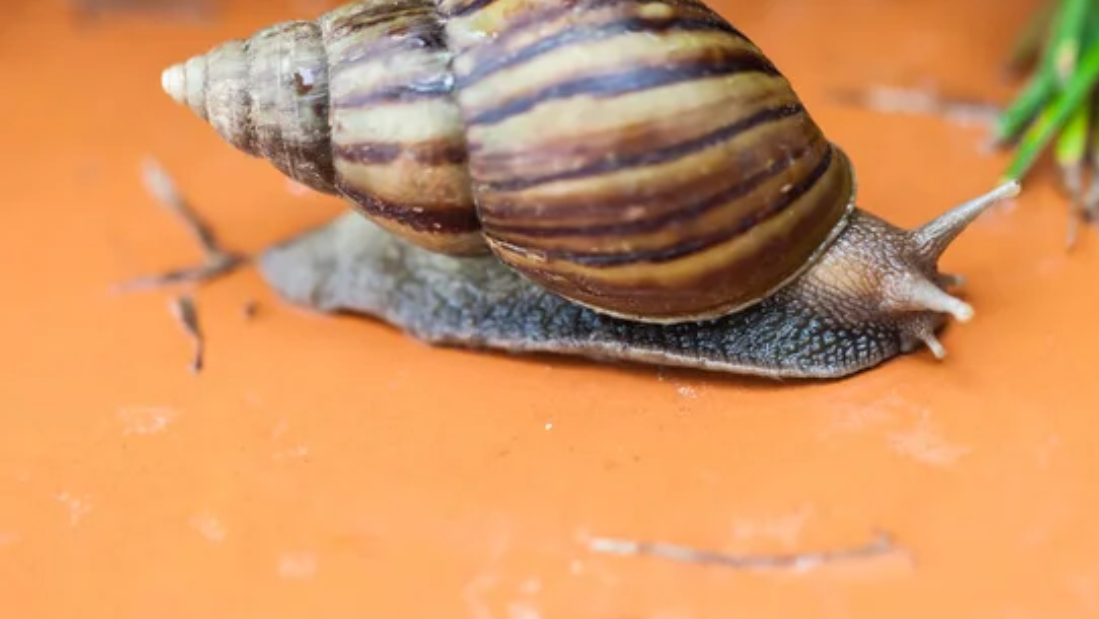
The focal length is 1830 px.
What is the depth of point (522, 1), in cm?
18.0
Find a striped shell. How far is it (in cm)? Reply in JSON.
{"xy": [548, 134], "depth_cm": 17.6}
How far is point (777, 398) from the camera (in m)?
0.185
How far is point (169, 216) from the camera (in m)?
0.226
